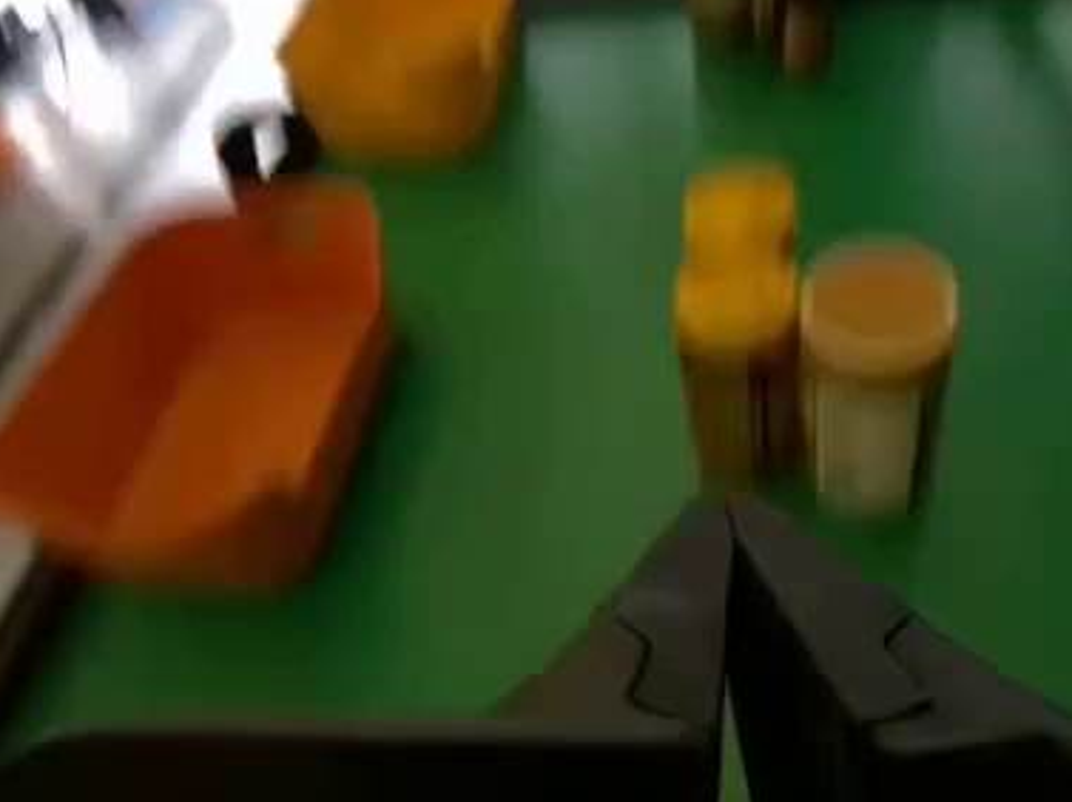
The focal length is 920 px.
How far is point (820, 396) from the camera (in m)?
0.35
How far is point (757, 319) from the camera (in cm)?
35.3
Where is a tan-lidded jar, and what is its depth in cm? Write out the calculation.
Position in the image: (877, 311)
Endpoints: (806, 376), (945, 376)
Apparent size = 945 − 806 = 139 px
Physical size ≈ 5.0 cm
Distance from the camera = focal length × physical size ÷ apparent size = 920 × 5.0 ÷ 139 = 33.1 cm
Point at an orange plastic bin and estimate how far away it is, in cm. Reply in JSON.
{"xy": [169, 450], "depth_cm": 48.2}
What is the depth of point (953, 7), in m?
0.65
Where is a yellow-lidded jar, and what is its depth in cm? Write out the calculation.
Position in the image: (743, 194)
Endpoints: (686, 213), (794, 213)
Apparent size = 794 − 686 = 108 px
Physical size ≈ 4.6 cm
Distance from the camera = focal length × physical size ÷ apparent size = 920 × 4.6 ÷ 108 = 39.2 cm
